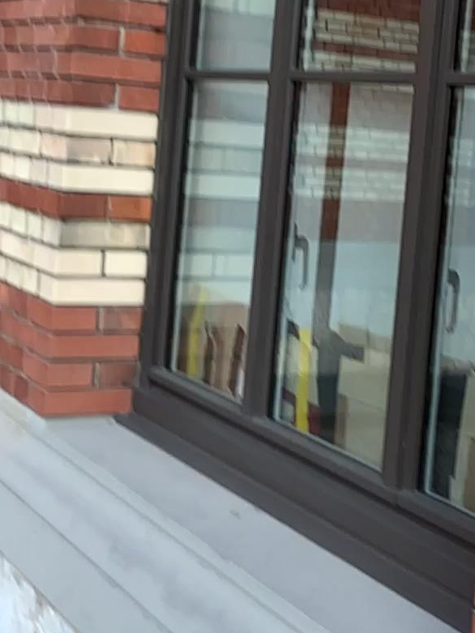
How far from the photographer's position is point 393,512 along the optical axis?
244cm

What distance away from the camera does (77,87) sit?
3284 millimetres

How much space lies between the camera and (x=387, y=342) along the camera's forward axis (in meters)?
2.54

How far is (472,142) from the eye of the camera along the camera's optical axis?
224 centimetres

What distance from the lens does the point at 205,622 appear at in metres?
2.35

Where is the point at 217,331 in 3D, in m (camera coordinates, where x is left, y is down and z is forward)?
(0.05, 0.03, 3.31)

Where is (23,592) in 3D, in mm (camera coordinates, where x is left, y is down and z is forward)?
(498, 639, 3180)

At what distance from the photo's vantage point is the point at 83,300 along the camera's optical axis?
131 inches

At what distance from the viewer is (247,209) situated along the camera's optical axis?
130 inches

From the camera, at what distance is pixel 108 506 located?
9.13 feet

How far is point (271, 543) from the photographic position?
2.55 m
